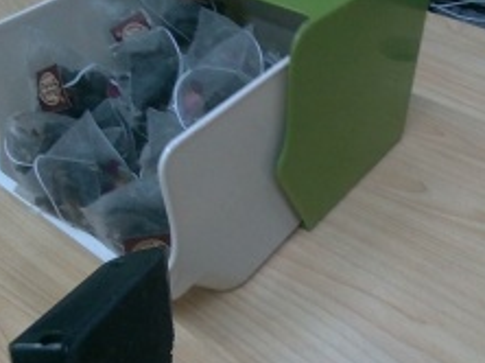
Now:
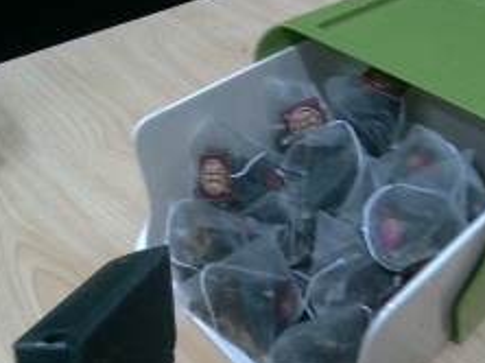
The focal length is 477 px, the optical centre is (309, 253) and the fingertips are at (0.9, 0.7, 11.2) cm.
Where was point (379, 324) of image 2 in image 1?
[165, 156]
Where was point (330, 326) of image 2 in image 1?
[154, 186]
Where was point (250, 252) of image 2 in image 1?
[75, 138]
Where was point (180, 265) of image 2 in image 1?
[21, 165]
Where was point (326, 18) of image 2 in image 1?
out of view
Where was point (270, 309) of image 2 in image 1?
[100, 184]
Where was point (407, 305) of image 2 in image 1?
[194, 140]
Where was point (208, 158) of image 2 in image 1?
[42, 72]
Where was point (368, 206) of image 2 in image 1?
[176, 88]
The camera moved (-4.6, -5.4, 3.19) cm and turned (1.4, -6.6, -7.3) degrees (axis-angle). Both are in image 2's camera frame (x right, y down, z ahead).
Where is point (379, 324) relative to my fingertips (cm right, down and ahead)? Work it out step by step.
In image 1: (165, 156)
Lens distortion: small
Without the rotation = (165, 156) rotated by (-1.4, 6.6, 7.3) degrees = (236, 157)
Shift in y = 157 − 324 = -167 px
Pixels from centre = 157 − 253 = -96 px
Depth = (focal length × move down − pixels from centre × move ahead) / shift = (477 × (-5.4) − (-96) × 3.19) / (-167) = (-2575.8 − (-306.24)) / (-167) = -2269.56 / (-167) = 13.6 cm
Right of the camera = (x − centre x) × depth / focal length = (379 − 309) × 13.6 / 477 = 2.0 cm
Down from the camera = (y − centre y) × depth / focal length = (324 − 253) × 13.6 / 477 = 2.0 cm
Offset = (right, down, depth) − fingertips = (2.0, 2.0, 13.6) − (0.9, 0.7, 11.2) = (1.1, 1.3, 2.4) cm
Between the fingers? no
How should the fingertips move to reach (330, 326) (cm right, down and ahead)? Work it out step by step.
In image 1: (154, 186)
Lens distortion: small
Without the rotation = (154, 186) rotated by (-1.4, 6.6, 7.3) degrees = (222, 184)
Shift in y = 184 − 326 = -142 px
Pixels from centre = 184 − 253 = -69 px
Depth = (focal length × move down − pixels from centre × move ahead) / shift = (477 × (-5.4) − (-69) × 3.19) / (-142) = (-2575.8 − (-220.11)) / (-142) = -2355.69 / (-142) = 16.6 cm
Right of the camera = (x − centre x) × depth / focal length = (330 − 309) × 16.6 / 477 = 0.7 cm
Down from the camera = (y − centre y) × depth / focal length = (326 − 253) × 16.6 / 477 = 2.5 cm
Offset = (right, down, depth) − fingertips = (0.7, 2.5, 16.6) − (0.9, 0.7, 11.2) = (-0.2, 1.8, 5.4) cm
Between the fingers? no
